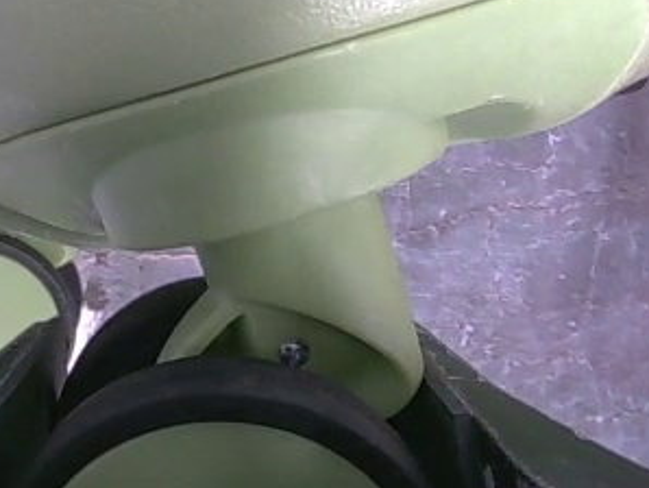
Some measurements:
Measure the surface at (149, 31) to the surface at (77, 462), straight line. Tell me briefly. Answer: ~4.7 cm
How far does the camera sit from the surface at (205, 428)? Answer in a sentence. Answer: I'd estimate 9.2 cm.
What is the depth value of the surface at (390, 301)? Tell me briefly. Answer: 11.1 cm or so.
